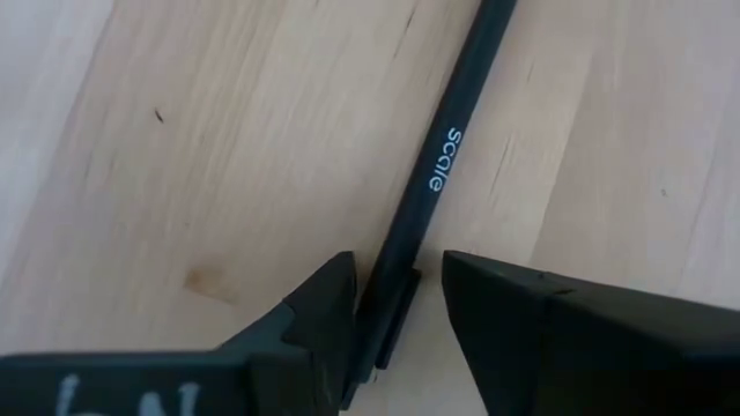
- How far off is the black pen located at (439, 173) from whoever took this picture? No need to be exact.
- ~4 inches
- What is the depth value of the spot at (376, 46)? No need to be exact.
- ~4 inches
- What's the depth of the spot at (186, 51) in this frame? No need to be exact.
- ~4 inches
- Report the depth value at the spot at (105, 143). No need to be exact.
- ~4 inches
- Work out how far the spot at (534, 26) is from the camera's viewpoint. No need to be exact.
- ~4 inches
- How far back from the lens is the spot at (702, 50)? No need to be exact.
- ~4 inches
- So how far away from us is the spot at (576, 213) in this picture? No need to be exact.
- ~4 inches
